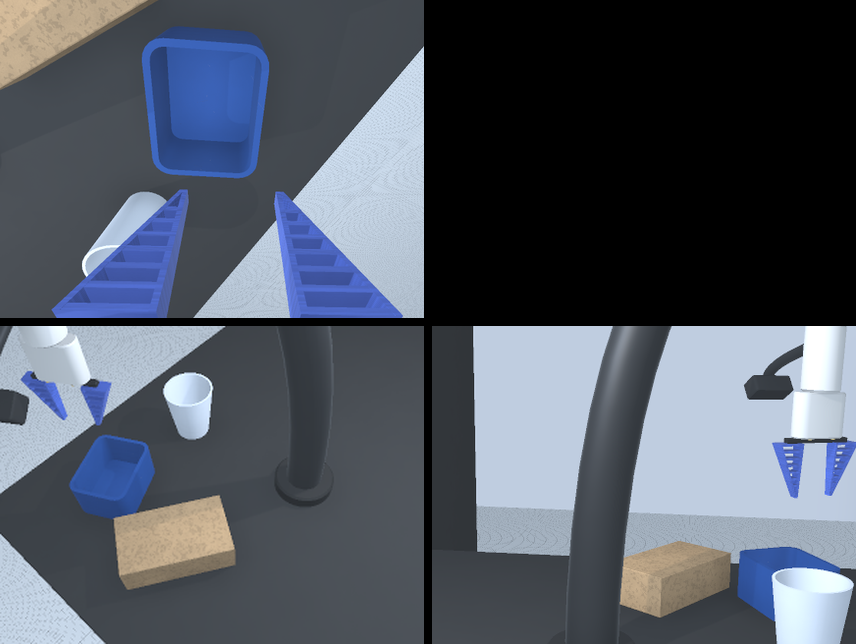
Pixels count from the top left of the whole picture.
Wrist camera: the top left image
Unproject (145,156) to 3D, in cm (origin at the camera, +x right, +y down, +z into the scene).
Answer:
(-7.2, -0.3, 31.4)

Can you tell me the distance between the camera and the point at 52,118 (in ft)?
0.97

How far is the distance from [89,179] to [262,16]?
257mm

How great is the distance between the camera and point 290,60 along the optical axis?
246mm

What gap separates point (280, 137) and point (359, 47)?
0.11 metres

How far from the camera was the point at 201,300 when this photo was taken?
0.46 metres

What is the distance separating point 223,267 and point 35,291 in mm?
305

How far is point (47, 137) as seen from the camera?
309 millimetres

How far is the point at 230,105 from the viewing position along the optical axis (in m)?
0.27

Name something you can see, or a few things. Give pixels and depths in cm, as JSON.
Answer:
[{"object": "bin", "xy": [205, 100], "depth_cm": 27.0}, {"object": "box", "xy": [21, 18], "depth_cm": 20.0}]

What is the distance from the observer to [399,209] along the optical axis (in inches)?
58.16

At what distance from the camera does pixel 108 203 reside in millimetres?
355

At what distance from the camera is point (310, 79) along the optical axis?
253mm

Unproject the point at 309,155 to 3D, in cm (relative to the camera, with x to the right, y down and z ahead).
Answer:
(10.9, -0.3, 29.8)
